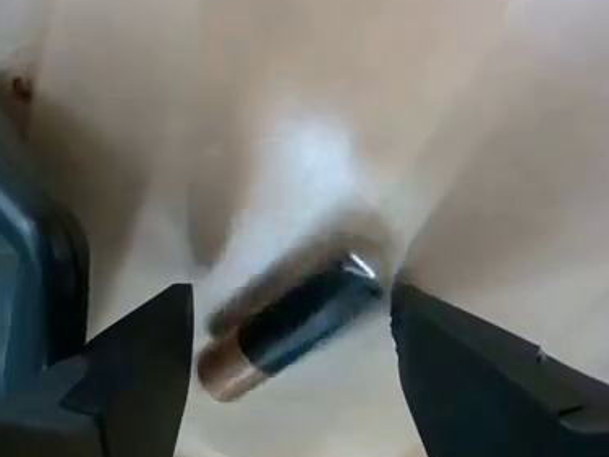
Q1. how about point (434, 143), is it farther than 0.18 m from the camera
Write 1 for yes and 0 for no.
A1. 0

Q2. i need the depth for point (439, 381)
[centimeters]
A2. 8.8 cm.

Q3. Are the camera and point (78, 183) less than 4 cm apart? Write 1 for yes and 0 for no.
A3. 0

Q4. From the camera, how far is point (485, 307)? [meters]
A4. 0.098 m.

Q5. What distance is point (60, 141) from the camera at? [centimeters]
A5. 8.6 cm.

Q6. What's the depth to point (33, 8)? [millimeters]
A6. 74 mm.

